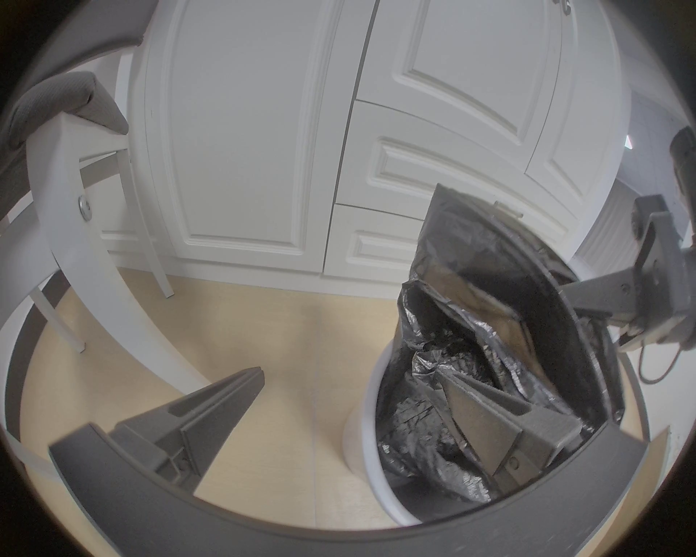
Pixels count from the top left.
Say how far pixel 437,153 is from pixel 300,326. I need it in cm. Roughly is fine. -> about 46cm
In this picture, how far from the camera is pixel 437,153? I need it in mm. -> about 279mm
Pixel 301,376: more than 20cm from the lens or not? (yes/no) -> yes
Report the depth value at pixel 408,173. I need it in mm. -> about 306mm
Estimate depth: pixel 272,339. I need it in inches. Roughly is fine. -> about 15in
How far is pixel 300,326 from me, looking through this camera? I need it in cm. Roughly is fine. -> about 43cm
